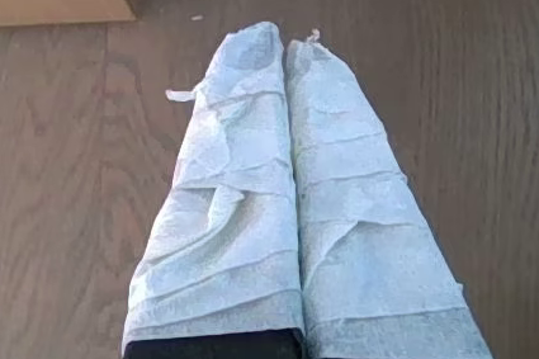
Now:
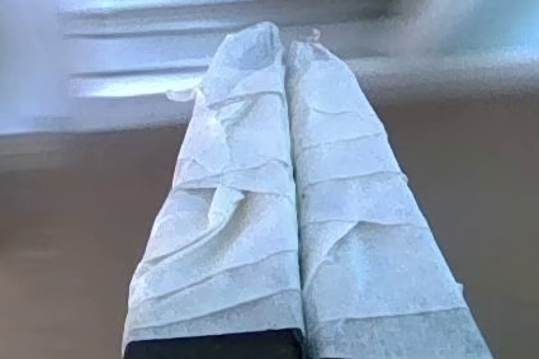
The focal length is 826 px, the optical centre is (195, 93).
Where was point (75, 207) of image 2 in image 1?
out of view
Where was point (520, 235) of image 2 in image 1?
out of view
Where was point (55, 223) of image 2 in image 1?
out of view
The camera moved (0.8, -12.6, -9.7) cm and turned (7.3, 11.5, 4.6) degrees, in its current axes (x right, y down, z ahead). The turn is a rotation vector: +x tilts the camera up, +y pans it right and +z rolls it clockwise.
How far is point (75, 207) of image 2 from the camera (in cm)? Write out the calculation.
In image 1: out of view, so can't triangulate
Depth by eye ≈ 83.6 cm
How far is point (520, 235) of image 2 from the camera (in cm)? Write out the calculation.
In image 1: out of view, so can't triangulate
Depth by eye ≈ 86.2 cm
